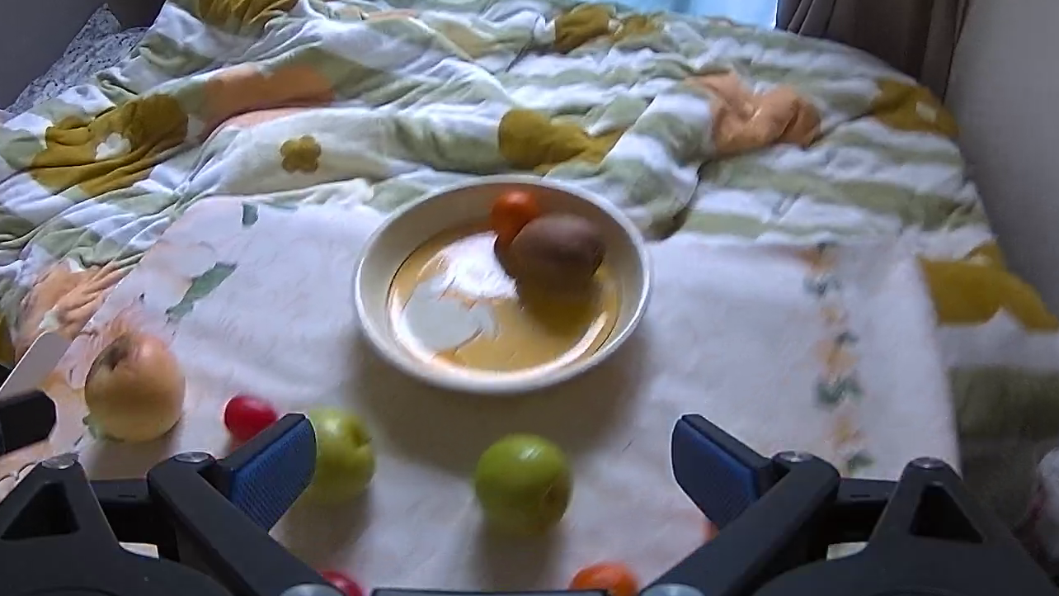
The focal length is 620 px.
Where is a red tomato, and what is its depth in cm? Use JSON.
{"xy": [249, 408], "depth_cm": 34.9}
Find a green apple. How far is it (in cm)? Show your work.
Pixel: (524, 478)
Endpoints: (473, 484), (571, 484)
Size in the image = 571 - 473 = 98 px
Actual size ~ 4.9 cm
Distance = focal length * actual size / size in the image = 620 * 4.9 / 98 = 31.0 cm
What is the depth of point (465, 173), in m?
0.860
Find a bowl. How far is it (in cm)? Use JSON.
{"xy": [460, 210], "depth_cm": 47.3}
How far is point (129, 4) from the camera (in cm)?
135.9
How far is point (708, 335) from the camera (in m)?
0.391
